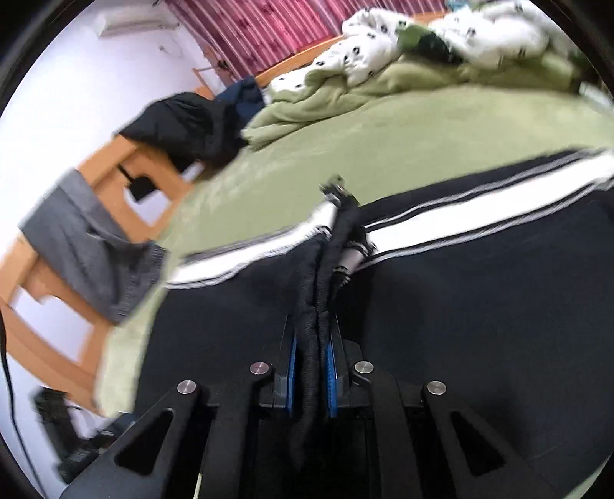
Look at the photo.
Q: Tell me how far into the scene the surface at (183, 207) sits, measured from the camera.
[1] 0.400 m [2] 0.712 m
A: 2
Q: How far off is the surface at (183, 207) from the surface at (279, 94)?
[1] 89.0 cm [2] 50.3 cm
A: 2
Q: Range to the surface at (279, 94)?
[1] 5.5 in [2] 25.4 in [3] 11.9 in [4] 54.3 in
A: 2
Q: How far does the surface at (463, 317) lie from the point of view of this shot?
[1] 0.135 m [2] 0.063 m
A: 1
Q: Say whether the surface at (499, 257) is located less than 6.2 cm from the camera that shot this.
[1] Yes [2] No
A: 2
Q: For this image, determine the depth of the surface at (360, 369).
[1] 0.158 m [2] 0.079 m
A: 2
